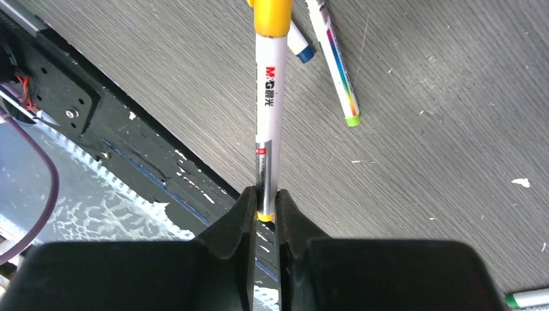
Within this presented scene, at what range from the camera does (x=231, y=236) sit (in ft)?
0.268

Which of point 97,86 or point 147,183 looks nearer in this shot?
point 97,86

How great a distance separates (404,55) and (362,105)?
0.039m

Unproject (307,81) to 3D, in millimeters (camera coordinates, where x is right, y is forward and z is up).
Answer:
(25, 191, 53)

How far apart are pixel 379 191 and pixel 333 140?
0.191ft

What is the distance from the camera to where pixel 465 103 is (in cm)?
16.7

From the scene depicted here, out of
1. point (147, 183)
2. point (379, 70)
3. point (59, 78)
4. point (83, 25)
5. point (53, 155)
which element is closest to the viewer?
point (379, 70)

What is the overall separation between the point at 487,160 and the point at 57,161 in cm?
44.2

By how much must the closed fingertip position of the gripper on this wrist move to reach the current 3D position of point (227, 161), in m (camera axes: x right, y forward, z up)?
(-0.037, 0.110, 0.016)

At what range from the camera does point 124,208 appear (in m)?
0.361

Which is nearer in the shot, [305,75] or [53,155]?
[305,75]

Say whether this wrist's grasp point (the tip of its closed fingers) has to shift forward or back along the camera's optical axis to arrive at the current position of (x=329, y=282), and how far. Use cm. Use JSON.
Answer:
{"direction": "back", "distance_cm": 11.5}

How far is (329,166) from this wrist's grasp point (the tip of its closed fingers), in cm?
9.2

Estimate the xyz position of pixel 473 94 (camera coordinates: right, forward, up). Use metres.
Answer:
(0.119, 0.163, 0.038)

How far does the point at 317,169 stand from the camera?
0.231 meters

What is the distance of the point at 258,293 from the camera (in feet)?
1.234

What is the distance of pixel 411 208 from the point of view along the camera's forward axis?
224 mm

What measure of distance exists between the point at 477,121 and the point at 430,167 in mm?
42

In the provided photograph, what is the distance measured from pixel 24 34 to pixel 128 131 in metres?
0.117

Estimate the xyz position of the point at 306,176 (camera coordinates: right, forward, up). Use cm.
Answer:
(3.0, 23.9, -1.5)

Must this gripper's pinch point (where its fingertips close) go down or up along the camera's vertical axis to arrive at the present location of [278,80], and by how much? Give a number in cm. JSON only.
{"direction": "up", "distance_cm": 4.4}

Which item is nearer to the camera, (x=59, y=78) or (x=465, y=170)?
(x=465, y=170)

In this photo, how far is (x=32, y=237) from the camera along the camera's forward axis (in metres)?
0.251

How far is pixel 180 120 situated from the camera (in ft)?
0.816

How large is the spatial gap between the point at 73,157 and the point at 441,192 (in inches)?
15.13

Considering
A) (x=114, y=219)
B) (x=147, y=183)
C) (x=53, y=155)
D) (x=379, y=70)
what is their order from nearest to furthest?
(x=379, y=70) → (x=147, y=183) → (x=53, y=155) → (x=114, y=219)

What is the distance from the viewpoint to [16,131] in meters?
0.342
